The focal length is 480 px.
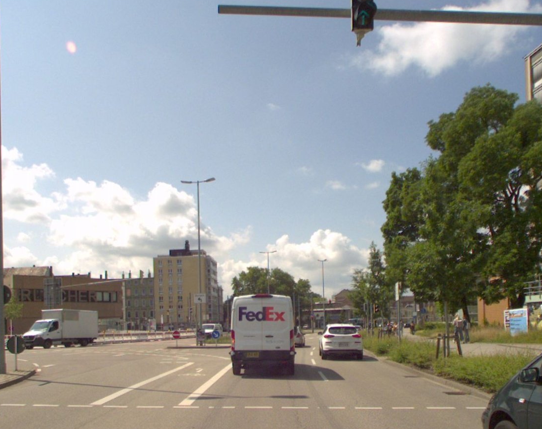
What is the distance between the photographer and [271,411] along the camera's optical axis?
8150 mm

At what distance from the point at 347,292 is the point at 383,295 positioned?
1865 centimetres

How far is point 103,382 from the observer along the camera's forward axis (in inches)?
486

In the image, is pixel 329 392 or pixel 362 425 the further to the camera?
pixel 329 392

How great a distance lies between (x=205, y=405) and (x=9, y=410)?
3643 millimetres

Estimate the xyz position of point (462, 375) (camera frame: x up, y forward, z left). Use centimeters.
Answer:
(-397, 1182, -481)

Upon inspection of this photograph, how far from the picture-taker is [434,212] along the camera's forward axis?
1565 cm

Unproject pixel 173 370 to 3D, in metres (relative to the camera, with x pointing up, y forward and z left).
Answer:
(-5.37, 16.08, 3.49)

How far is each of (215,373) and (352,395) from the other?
234 inches

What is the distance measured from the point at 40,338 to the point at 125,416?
30.0 metres

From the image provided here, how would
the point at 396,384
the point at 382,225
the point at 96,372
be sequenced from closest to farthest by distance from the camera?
the point at 396,384 → the point at 96,372 → the point at 382,225

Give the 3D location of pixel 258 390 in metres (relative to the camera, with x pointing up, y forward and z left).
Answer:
(-4.17, 11.08, 0.32)

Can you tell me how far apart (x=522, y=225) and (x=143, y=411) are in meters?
34.1

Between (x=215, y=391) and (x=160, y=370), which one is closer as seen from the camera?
(x=215, y=391)

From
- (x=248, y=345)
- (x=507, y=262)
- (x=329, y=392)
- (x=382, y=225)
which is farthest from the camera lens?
(x=382, y=225)

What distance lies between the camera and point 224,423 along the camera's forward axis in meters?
7.17

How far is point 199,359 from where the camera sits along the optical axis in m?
21.3

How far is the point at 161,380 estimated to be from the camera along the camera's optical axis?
13.0m

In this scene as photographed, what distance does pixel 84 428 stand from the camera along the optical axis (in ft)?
21.7

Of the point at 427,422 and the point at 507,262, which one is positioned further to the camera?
the point at 507,262

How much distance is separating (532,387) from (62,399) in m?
8.97

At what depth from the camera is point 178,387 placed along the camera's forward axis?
11442 mm

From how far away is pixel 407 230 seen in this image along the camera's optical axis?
47.9m
